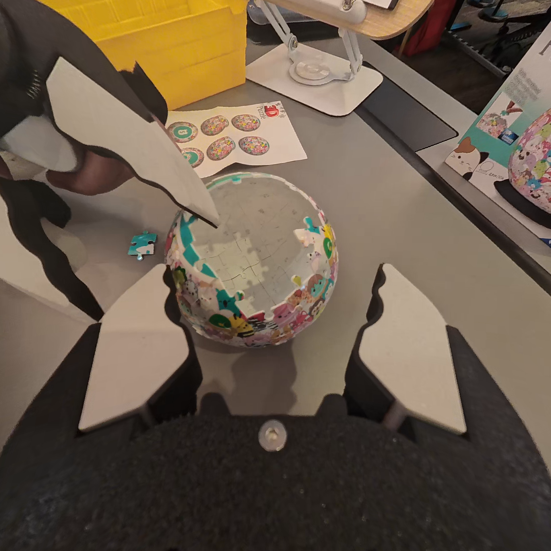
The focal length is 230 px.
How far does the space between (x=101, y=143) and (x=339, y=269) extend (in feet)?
0.730

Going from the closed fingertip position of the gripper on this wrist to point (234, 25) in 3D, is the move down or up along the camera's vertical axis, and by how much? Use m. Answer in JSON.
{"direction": "up", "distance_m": 0.354}

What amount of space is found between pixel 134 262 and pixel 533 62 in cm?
45.5

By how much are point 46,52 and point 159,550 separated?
0.169 meters

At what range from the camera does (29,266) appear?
0.113 meters

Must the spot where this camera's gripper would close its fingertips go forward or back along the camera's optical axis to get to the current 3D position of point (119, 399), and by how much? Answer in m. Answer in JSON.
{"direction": "back", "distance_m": 0.084}

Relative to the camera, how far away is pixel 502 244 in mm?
277

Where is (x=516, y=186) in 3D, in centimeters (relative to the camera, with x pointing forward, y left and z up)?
(27.7, -28.9, 10.7)

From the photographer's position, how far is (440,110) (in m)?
0.391

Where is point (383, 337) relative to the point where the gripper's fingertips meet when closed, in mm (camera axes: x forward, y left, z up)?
(-66, -37, -30)

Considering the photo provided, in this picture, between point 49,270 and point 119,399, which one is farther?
point 49,270

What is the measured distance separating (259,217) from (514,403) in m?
0.275

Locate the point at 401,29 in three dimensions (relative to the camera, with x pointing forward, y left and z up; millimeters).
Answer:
(253, -138, 269)

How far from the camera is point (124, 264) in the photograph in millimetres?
259

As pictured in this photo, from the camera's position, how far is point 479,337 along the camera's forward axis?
229mm

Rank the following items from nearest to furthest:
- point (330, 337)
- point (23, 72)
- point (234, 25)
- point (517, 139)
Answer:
point (23, 72) → point (330, 337) → point (517, 139) → point (234, 25)

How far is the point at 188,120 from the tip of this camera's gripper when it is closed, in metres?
0.353

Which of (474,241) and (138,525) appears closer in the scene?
(138,525)

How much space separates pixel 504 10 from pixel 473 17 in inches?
12.88

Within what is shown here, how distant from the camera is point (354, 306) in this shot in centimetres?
24.2

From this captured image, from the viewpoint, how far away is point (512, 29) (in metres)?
2.033

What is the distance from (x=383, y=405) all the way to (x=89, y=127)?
0.159 metres

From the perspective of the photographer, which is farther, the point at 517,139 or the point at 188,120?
the point at 188,120

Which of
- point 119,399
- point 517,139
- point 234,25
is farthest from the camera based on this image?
point 234,25

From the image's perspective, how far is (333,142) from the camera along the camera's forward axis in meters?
0.354

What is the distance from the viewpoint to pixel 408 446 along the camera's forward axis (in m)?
0.048

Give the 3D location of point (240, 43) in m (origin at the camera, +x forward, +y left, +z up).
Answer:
(0.361, 0.054, 0.362)
